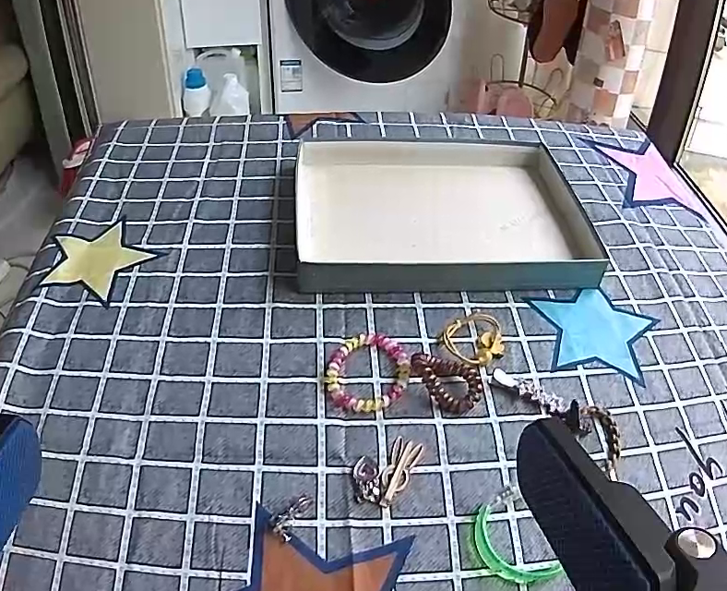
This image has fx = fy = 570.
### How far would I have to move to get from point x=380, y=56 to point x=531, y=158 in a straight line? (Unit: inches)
39.4

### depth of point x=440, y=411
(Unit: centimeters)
41.8

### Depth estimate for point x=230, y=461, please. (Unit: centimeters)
37.6

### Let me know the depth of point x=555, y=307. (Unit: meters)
0.500

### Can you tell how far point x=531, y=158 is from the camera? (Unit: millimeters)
649

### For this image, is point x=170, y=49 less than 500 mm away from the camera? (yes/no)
no

